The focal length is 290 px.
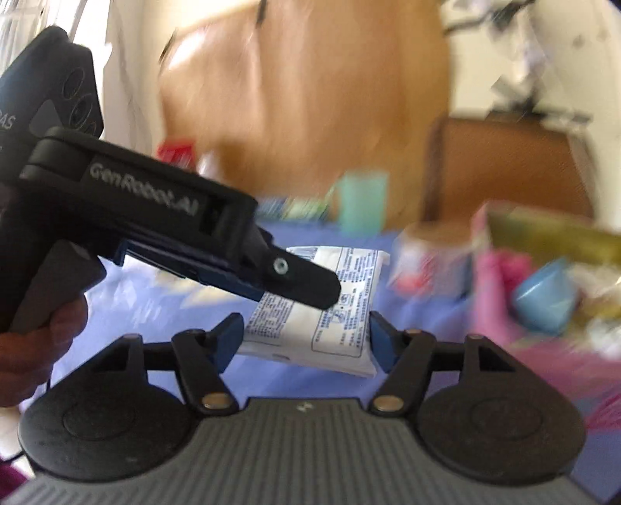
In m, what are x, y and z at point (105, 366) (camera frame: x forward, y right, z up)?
(0.065, -0.058, -0.035)

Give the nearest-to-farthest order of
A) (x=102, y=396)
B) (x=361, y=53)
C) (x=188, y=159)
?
(x=102, y=396)
(x=361, y=53)
(x=188, y=159)

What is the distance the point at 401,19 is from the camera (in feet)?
1.310

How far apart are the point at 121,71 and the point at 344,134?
2.499 feet

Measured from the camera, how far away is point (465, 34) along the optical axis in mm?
365

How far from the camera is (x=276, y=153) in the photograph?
0.626m

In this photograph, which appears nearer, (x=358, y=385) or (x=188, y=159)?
(x=358, y=385)

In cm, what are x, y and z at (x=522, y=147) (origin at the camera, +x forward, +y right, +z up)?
(37.4, 38.5, 17.6)

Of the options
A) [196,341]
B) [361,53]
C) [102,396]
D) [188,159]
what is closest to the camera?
[102,396]

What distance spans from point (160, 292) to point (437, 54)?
59.3 cm

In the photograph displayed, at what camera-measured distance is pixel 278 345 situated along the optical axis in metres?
0.120

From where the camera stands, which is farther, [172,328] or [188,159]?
[188,159]

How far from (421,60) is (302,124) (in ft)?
0.921

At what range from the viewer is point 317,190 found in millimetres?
613

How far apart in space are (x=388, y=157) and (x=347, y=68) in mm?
199

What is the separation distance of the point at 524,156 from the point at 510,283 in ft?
1.098

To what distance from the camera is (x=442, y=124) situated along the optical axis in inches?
17.32

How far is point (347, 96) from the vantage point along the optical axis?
0.511 m

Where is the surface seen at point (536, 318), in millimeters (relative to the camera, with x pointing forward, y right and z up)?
(151, 166, -50)

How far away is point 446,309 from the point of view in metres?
0.245

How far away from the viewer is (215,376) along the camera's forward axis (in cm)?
6.6

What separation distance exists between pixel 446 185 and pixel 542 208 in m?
0.196

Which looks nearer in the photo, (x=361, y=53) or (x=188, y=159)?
(x=361, y=53)
